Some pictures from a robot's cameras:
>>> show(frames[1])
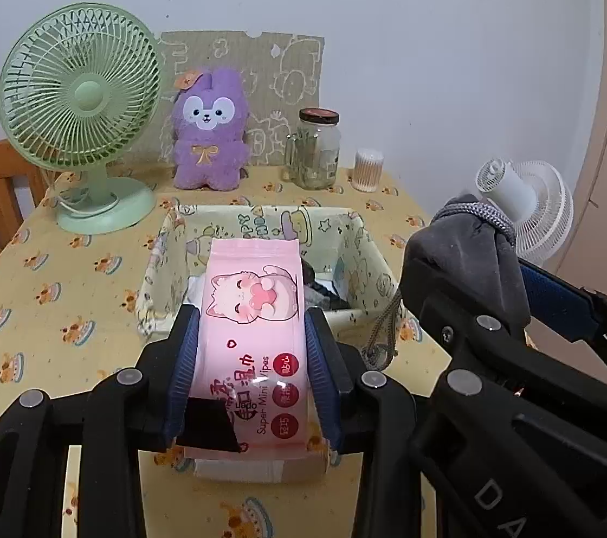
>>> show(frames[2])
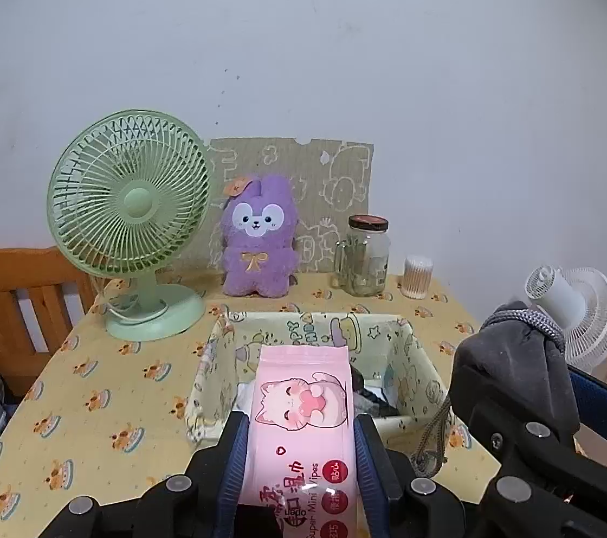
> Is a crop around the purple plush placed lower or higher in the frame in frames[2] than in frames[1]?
lower
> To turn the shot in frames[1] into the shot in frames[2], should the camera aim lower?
no
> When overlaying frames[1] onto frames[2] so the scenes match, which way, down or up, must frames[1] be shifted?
down
